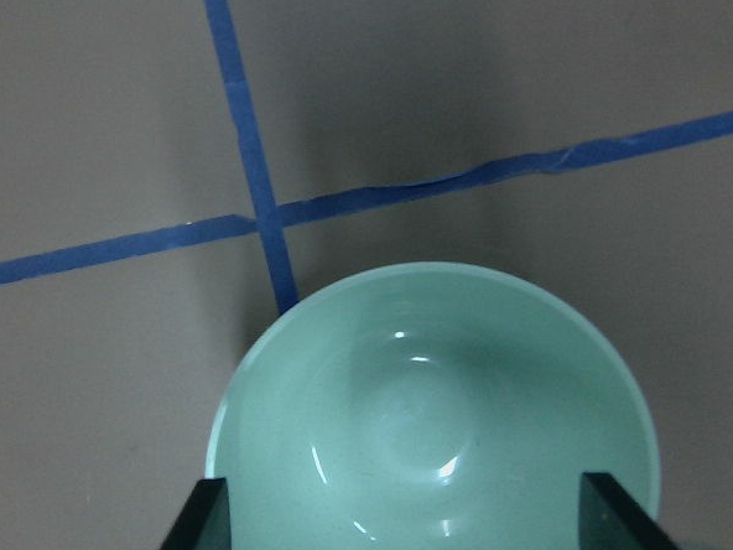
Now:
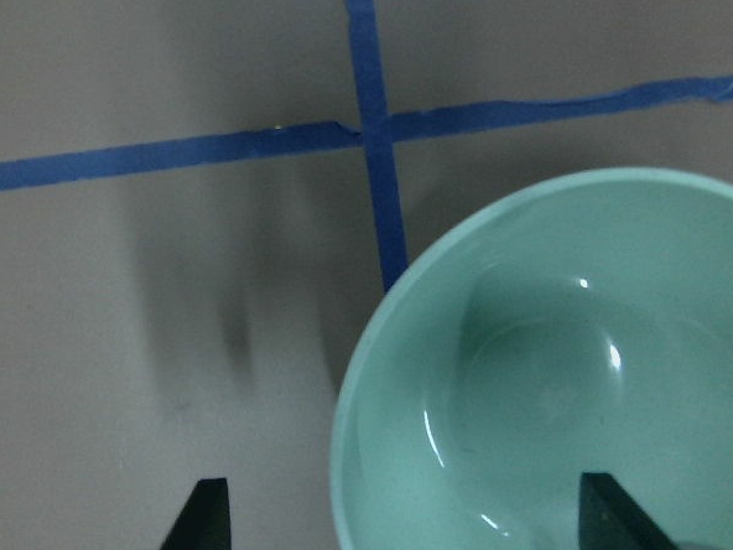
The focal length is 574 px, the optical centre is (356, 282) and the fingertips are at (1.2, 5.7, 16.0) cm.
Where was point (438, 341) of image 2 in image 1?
[329, 386]
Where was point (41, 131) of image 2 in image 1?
[7, 241]
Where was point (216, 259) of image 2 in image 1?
[149, 330]
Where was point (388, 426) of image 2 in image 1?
[288, 459]
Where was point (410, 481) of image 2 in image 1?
[312, 502]
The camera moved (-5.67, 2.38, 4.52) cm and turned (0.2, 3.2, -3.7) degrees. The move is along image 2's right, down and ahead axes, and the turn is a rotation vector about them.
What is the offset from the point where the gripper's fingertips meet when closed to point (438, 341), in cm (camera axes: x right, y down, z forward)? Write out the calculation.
Same point in image 1: (329, 386)
Lens distortion: small
Corrected for the turn = (329, 386) rotated by (-0.2, -3.2, 3.7) degrees = (290, 386)
Disparity in x = 290 - 438 = -148 px
Pixels from centre = 290 - 356 = -66 px
Depth = (focal length * move right - pixels from centre * move ahead) / disparity = (574 * (-5.67) - (-66) * 4.52) / (-148) = (-3254.58 - (-298.32)) / (-148) = -2956.26 / (-148) = 20.0 cm
Right of the camera = (x - centre x) * depth / focal length = (438 - 356) * 20.0 / 574 = 2.9 cm
Down from the camera = (y - centre y) * depth / focal length = (341 - 282) * 20.0 / 574 = 2.1 cm
Offset = (right, down, depth) - fingertips = (2.9, 2.1, 20.0) - (1.2, 5.7, 16.0) = (1.7, -3.6, 4.0) cm
If I closed now, would that point be between the fingertips? no
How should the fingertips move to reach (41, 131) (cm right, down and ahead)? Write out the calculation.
Same point in image 1: (7, 241)
Lens distortion: small
Corrected for the turn = (7, 241) rotated by (-0.2, -3.2, 3.7) degrees = (-35, 217)
Disparity in y = 217 - 131 = 86 px
Pixels from centre = 217 - 282 = -65 px
Depth = (focal length * move down - pixels from centre * move ahead) / disparity = (574 * 2.38 - (-65) * 4.52) / 86 = (1366.12 - (-293.8)) / 86 = 1659.92 / 86 = 19.3 cm
Right of the camera = (x - centre x) * depth / focal length = (41 - 356) * 19.3 / 574 = -10.6 cm
Down from the camera = (y - centre y) * depth / focal length = (131 - 282) * 19.3 / 574 = -5.1 cm
Offset = (right, down, depth) - fingertips = (-10.6, -5.1, 19.3) - (1.2, 5.7, 16.0) = (-11.8, -10.8, 3.3) cm
If I closed now, would that point be between the fingertips? no
